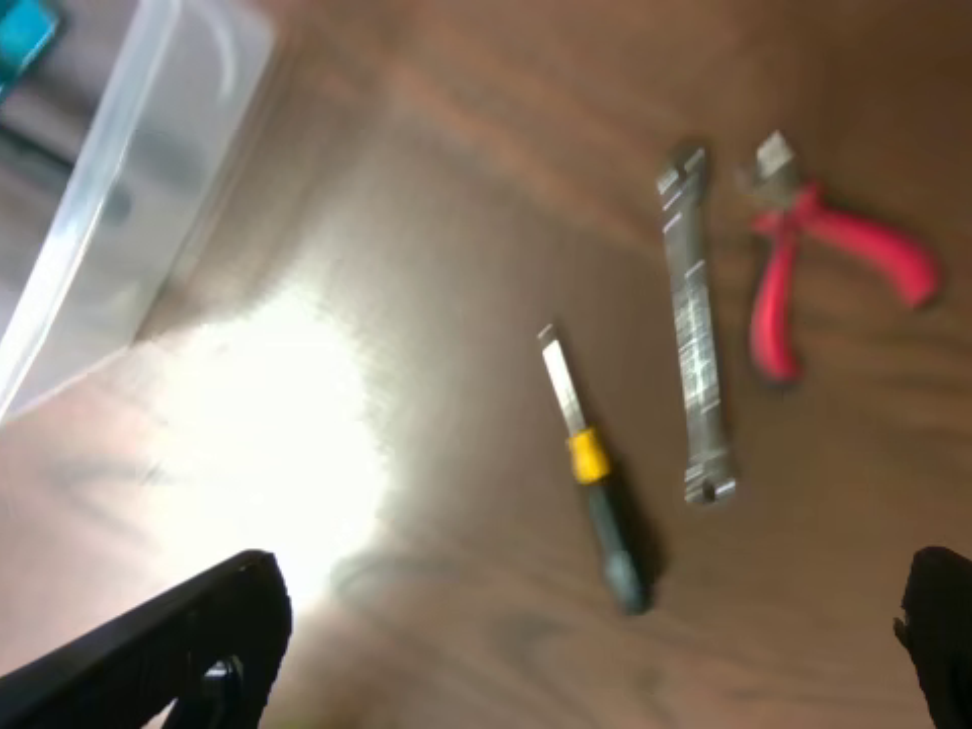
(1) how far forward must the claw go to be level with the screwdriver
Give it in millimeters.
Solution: 189 mm
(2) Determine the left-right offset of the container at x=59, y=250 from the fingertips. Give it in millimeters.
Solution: left: 158 mm
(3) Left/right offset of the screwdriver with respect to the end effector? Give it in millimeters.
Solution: right: 3 mm
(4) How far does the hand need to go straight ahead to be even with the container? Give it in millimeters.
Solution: 118 mm
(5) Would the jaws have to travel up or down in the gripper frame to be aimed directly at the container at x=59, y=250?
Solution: up
